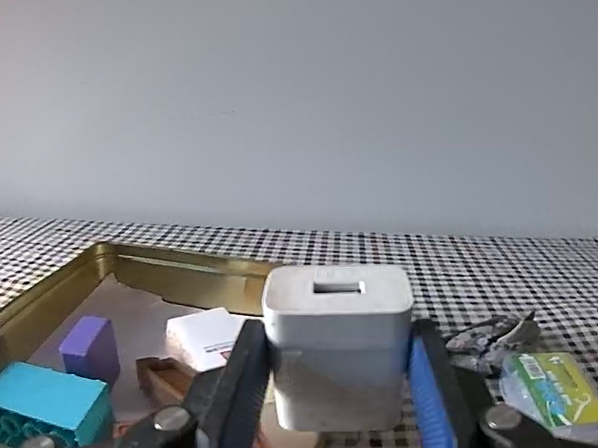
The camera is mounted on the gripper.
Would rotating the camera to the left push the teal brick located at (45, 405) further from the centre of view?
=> No
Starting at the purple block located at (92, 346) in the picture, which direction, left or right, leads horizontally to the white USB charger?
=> Right
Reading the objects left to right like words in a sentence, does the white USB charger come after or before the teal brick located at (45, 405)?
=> After
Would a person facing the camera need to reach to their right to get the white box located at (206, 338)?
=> Yes
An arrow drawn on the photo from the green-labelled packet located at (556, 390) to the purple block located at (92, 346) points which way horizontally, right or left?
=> Left
